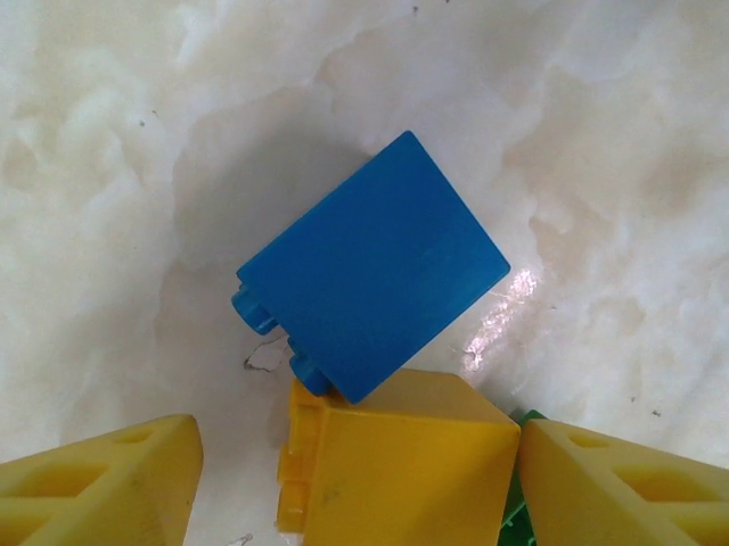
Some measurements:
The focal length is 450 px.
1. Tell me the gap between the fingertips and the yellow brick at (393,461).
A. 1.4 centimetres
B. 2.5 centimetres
A
